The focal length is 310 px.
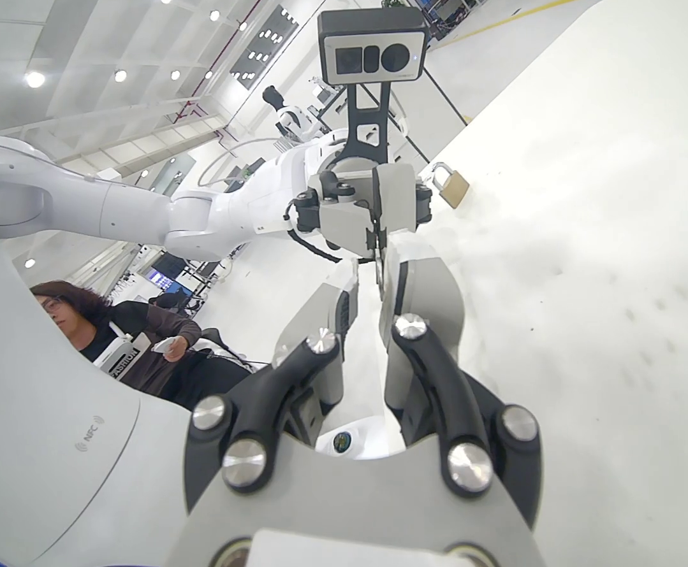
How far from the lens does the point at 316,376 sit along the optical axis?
0.088 m

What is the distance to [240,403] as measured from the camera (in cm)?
7.8

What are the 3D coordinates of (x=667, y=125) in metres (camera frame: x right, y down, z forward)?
(0.283, -0.135, 0.228)

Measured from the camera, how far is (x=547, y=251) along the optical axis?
26.3cm

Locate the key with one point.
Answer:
(378,257)

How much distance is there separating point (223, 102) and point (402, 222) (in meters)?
7.154

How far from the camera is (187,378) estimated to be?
1214 mm

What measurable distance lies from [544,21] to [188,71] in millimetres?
5839

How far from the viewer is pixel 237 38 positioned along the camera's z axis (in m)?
5.307

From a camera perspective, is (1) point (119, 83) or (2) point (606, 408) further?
(1) point (119, 83)

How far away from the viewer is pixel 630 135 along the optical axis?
256 mm

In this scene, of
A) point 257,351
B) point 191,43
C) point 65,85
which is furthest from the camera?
point 191,43

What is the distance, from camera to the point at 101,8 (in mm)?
2945

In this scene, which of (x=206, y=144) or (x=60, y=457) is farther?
(x=206, y=144)

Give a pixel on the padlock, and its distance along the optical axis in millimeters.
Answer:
(453, 187), 420 millimeters

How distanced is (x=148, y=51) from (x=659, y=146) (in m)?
6.181

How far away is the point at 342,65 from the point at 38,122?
18.159ft

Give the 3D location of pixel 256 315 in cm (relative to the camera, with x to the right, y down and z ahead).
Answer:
(-95.2, 32.9, 339.0)

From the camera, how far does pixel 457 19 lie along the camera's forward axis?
14.956 ft
